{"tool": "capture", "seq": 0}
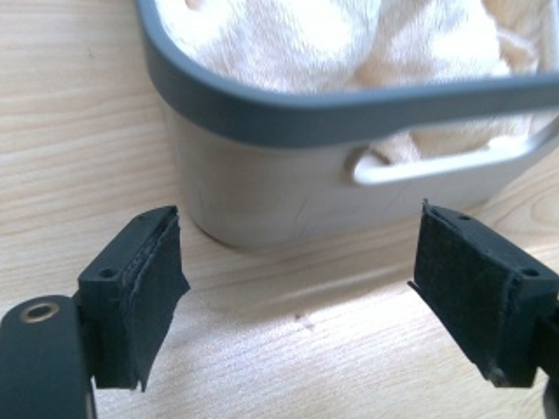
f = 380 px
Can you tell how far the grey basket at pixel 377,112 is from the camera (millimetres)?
97 millimetres.

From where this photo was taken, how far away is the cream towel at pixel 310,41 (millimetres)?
145 millimetres.

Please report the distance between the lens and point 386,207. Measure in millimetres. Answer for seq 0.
164 millimetres.

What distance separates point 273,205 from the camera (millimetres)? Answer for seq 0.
133 millimetres.

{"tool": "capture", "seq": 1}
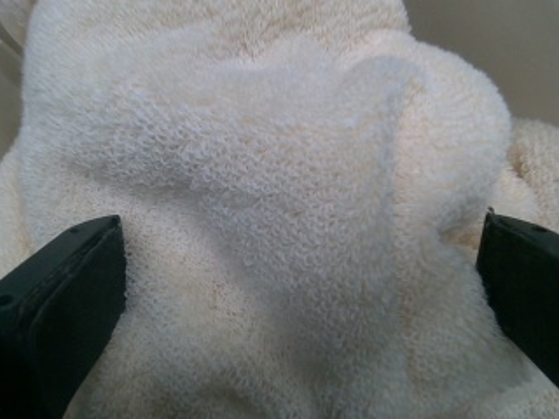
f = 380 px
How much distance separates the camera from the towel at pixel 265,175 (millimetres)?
73 millimetres.

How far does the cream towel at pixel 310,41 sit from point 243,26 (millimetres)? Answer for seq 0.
26 millimetres.

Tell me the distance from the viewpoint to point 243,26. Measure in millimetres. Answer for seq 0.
140 millimetres.

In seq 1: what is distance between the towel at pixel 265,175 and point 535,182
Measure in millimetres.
91 millimetres.

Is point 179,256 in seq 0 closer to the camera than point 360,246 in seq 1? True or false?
False.

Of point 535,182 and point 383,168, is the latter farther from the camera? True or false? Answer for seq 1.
False.

